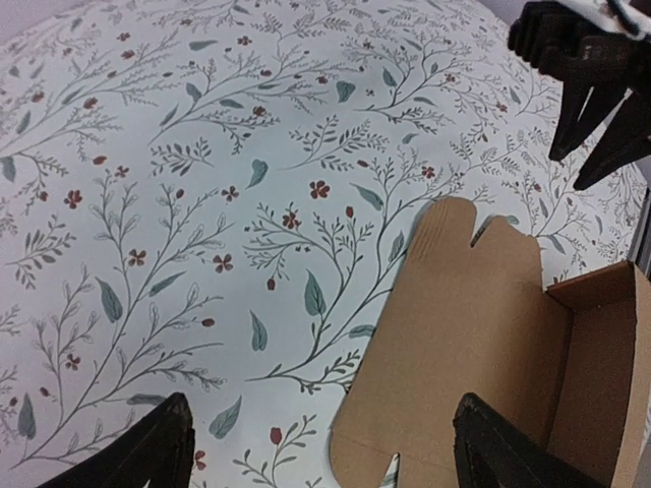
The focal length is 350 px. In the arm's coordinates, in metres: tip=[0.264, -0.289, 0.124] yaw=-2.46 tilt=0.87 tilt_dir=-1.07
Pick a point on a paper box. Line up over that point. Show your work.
Paper box: pixel (556, 358)
Spot straight below the gripper: (282, 398)
Gap right in the image ≈ 0.242 m
Gap up in the image ≈ 0.014 m
Image right, in the arm's axes = (cos(yaw), sin(yaw)) = (cos(-2.46), sin(-2.46)) = (-0.777, -0.630)
Image up, in the arm's axes = (-sin(yaw), cos(yaw)) = (0.630, -0.777)
Move = gap right × image right + gap up × image up = 0.242 × (-0.777, -0.630) + 0.014 × (0.630, -0.777) = (-0.179, -0.163) m
Goal = tip + move = (0.264, -0.289) + (-0.179, -0.163) = (0.085, -0.452) m
Distance to move = √((-0.179)² + (-0.163)²) = 0.242 m
Already lined up (within 0.02 m)? 0.242 ≥ 0.02, so no
